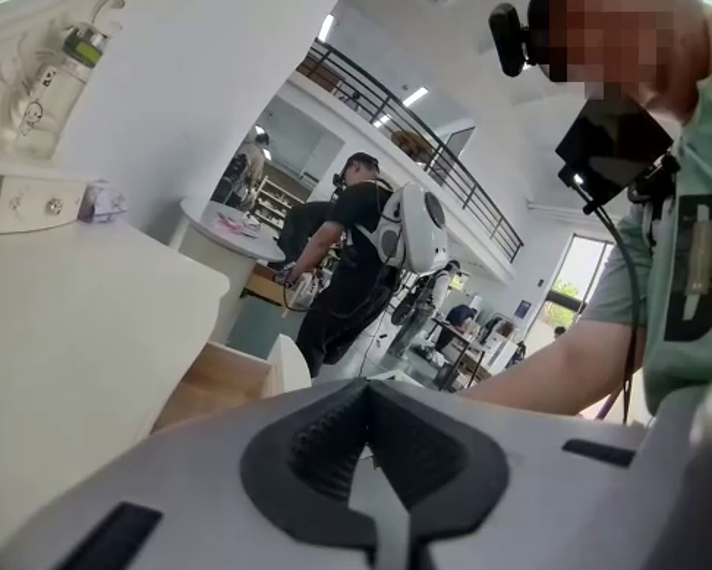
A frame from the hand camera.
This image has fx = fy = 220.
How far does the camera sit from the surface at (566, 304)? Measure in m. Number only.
4.168
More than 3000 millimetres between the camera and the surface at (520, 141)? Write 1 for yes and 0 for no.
1
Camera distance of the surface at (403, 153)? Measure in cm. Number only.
345.2
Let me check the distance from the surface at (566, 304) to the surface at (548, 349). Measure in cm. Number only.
620.3
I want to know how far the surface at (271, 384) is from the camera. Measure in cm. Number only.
35.7
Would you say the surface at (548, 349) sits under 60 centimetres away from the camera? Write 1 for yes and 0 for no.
1
